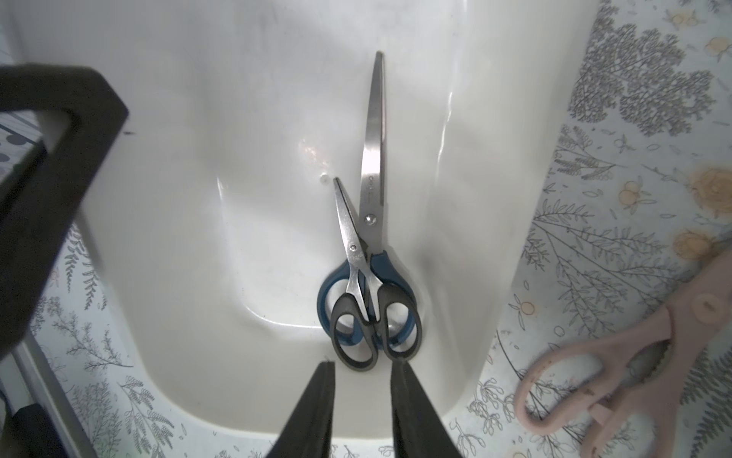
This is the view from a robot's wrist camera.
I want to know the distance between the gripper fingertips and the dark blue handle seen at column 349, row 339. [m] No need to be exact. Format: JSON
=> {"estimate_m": 0.08}
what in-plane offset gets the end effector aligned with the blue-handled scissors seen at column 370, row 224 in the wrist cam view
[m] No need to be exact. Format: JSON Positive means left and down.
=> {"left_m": 0.00, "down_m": -0.02}
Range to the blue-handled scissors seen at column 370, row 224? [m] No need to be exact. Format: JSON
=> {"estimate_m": 0.15}
